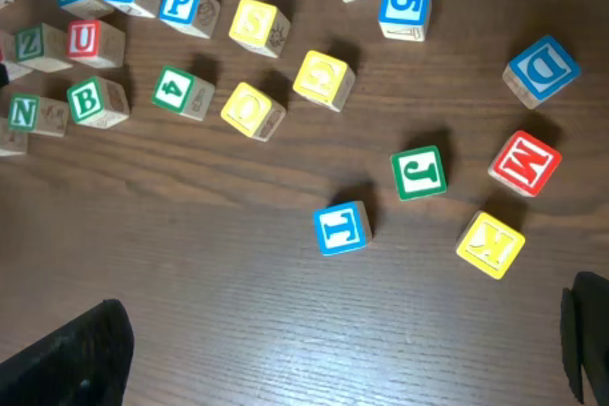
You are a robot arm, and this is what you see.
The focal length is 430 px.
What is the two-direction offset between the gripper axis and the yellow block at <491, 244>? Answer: right 93 millimeters, down 80 millimeters
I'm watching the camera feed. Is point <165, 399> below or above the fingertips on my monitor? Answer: below
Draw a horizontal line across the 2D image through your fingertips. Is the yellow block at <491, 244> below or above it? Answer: above
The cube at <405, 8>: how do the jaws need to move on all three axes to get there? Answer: right 45 millimeters, up 47 millimeters, forward 226 millimeters
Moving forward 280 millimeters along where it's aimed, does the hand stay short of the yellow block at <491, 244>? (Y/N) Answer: N
